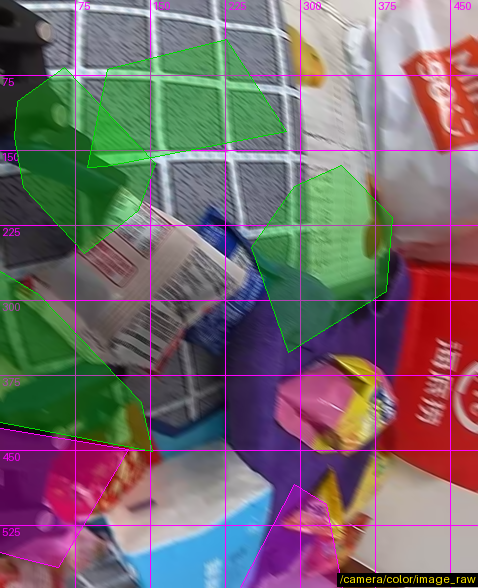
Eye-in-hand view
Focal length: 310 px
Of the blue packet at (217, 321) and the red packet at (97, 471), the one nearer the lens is the red packet.
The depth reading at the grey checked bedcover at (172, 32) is 0.112 m.
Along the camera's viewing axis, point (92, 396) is 0.084 m out.
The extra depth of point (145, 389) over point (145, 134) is 0.024 m.
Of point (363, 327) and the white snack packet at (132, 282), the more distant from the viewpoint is point (363, 327).
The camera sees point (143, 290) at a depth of 0.105 m.
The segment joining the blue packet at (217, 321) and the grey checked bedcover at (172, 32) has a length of 0.153 m.
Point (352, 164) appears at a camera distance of 0.236 m.
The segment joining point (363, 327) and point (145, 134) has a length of 0.253 m.
